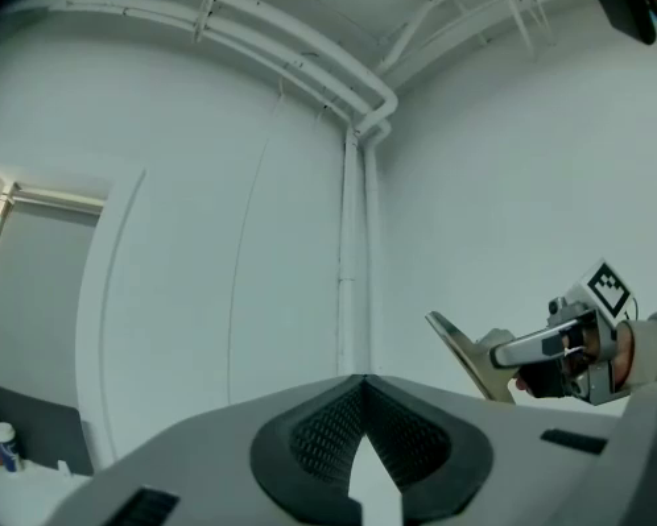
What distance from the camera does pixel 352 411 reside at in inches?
3.37

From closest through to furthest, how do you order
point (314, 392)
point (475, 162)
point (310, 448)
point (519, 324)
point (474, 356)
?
point (310, 448), point (314, 392), point (474, 356), point (519, 324), point (475, 162)

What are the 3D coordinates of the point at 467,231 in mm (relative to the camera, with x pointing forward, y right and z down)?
(844, 683, -174)

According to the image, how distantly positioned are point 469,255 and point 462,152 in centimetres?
64.8

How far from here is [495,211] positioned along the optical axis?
2.477 feet

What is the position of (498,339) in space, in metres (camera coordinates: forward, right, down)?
(0.185, 0.212, 0.094)

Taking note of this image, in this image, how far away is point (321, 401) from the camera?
7.2cm

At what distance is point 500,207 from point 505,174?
19.8 cm

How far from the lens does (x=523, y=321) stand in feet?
1.859

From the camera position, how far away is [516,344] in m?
0.152

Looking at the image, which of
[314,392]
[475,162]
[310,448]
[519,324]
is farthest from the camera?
[475,162]

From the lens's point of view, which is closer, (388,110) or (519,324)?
(519,324)

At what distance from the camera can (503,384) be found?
15.4 centimetres

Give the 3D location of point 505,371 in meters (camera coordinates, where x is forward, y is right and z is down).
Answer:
(0.163, 0.214, 0.130)

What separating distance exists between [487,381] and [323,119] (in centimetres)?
162.5

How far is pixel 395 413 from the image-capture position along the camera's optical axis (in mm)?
70

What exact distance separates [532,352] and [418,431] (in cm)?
20.8

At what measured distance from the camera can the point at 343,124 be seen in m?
1.363

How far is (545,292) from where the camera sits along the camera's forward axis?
1.704 ft

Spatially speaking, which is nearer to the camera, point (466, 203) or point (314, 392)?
point (314, 392)

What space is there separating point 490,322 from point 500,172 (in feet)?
2.537

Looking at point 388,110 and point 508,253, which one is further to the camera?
point 388,110

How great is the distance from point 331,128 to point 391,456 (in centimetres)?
161.7
